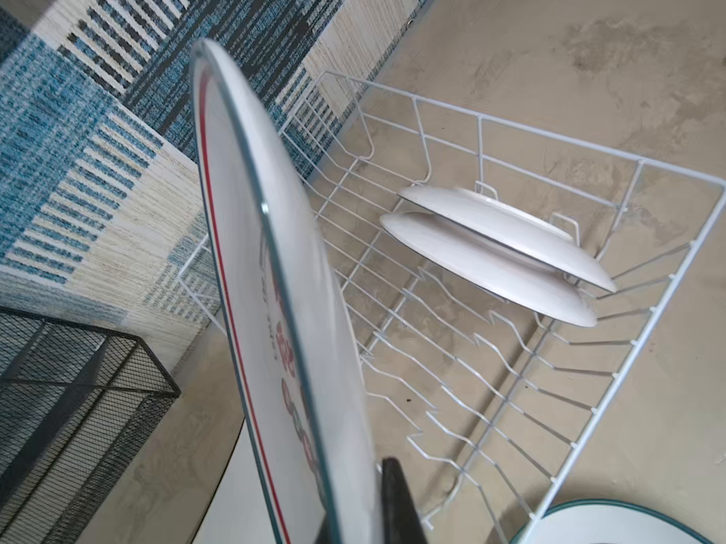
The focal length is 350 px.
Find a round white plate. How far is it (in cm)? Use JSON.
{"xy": [527, 282], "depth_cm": 22.3}
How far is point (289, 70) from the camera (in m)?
0.516
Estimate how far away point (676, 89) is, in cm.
38.8
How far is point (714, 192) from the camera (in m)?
0.341
